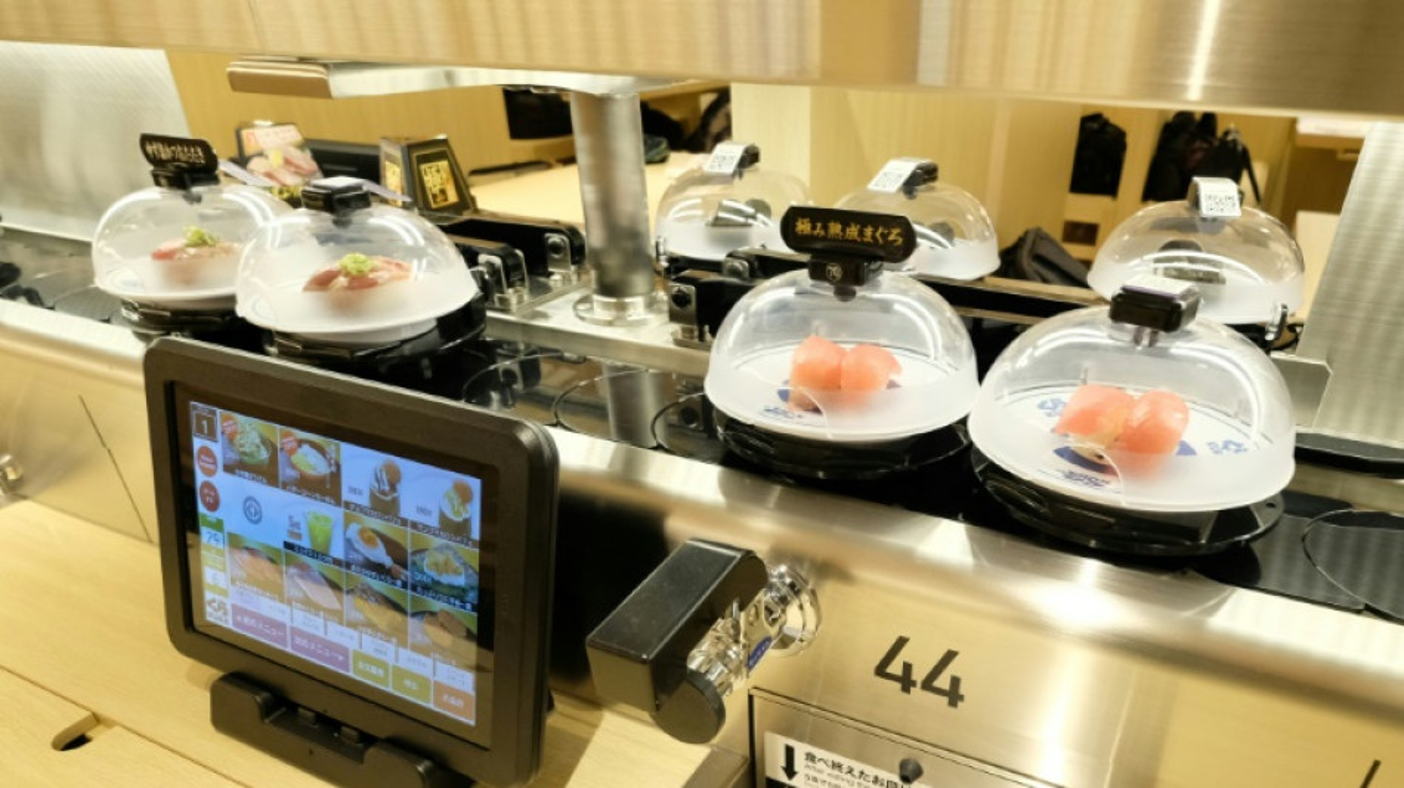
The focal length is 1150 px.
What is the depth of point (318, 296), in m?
0.821
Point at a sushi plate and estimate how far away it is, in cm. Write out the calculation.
Location: (1172, 487)
Endpoints: (971, 436), (1290, 478)
Apparent span = √((1290 - 971)² + (478 - 436)²) = 322 px
True span ≈ 16.2 cm
Distance from the camera = focal length × true span / apparent span = 1150 × 16.2 / 322 = 57.9 cm
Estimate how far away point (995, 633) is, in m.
0.590
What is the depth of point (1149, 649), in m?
0.557
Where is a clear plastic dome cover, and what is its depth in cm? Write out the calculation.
Location: (1138, 416)
Endpoints: (979, 398), (1292, 433)
Apparent span = √((1292 - 979)² + (433 - 398)²) = 315 px
True span ≈ 16.6 cm
Distance from the camera = focal length × true span / apparent span = 1150 × 16.6 / 315 = 60.6 cm
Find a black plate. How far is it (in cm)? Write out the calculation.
Location: (1125, 521)
Endpoints: (977, 476), (1261, 535)
Apparent span = √((1261 - 977)² + (535 - 476)²) = 290 px
True span ≈ 14.7 cm
Distance from the camera = focal length × true span / apparent span = 1150 × 14.7 / 290 = 58.3 cm
